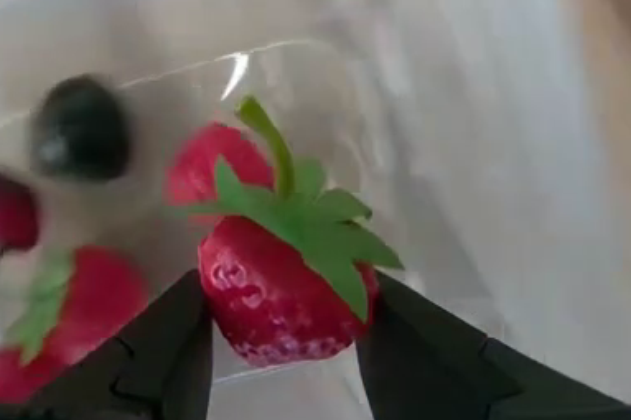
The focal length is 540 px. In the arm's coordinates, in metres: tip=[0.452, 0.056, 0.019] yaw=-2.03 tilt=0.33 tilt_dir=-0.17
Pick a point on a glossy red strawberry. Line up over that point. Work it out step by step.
Glossy red strawberry: pixel (282, 285)
Going straight down, the gripper lands at: (293, 297)
Gap right in the picture ≈ -0.002 m
Gap up in the picture ≈ 0.007 m
Picture right, in the arm's axes = (cos(yaw), sin(yaw)) = (cos(-2.03), sin(-2.03)) = (-0.443, -0.896)
Picture up, in the arm's axes = (-sin(yaw), cos(yaw)) = (0.896, -0.443)
Move = gap right × picture right + gap up × picture up = -0.002 × (-0.443, -0.896) + 0.007 × (0.896, -0.443) = (0.007, -0.001) m
New position = tip + move = (0.452, 0.056) + (0.007, -0.001) = (0.459, 0.055) m
Distance to move = √(0.007² + (-0.001)²) = 0.007 m
Already lined up (within 0.02 m)? 0.007 < 0.02, so yes
